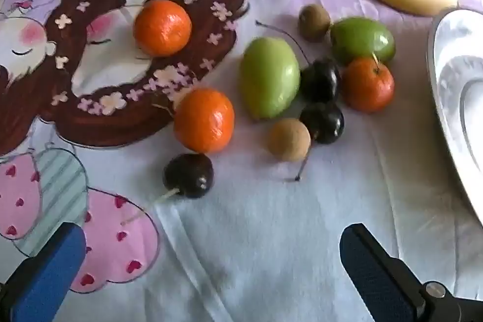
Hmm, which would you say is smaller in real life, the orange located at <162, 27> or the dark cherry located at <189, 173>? The dark cherry.
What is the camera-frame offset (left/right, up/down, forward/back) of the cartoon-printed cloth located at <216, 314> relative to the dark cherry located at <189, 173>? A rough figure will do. Right 15 millimetres; down 78 millimetres; back 17 millimetres.
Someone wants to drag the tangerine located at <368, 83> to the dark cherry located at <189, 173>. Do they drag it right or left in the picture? Left.
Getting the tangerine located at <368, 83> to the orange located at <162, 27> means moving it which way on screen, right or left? Left.
